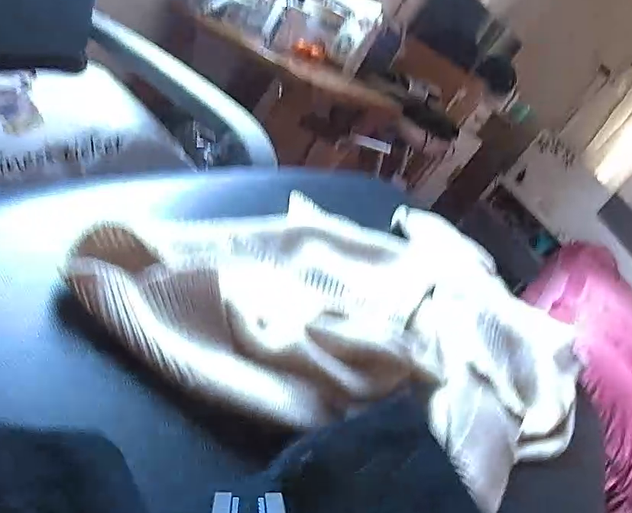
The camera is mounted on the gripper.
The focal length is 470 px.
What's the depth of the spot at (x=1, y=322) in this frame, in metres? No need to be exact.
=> around 0.21 metres
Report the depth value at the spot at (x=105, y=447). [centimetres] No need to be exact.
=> around 18 centimetres
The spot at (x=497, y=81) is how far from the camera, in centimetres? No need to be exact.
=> around 230 centimetres
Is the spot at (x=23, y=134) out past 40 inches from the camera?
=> no
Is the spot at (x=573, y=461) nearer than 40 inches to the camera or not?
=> yes
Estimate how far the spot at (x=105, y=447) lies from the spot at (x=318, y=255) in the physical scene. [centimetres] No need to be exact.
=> around 24 centimetres
